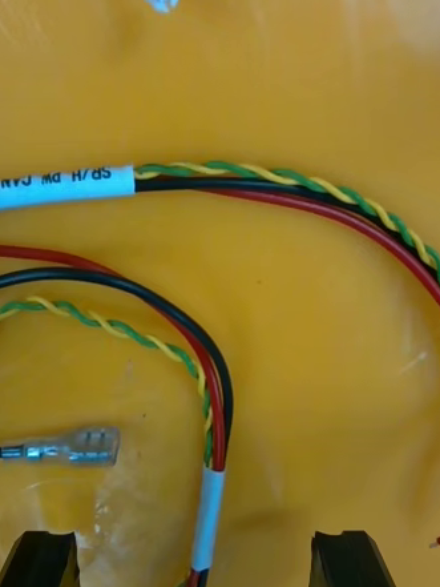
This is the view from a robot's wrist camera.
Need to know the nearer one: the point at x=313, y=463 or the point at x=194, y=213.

The point at x=194, y=213.

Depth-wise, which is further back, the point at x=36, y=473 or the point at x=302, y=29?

The point at x=36, y=473.

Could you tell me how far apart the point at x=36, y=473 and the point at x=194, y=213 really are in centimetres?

6.1cm.

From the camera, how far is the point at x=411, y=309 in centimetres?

9.8cm.

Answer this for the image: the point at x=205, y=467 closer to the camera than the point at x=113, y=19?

No.

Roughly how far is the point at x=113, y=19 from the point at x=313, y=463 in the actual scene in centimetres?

8.9cm.

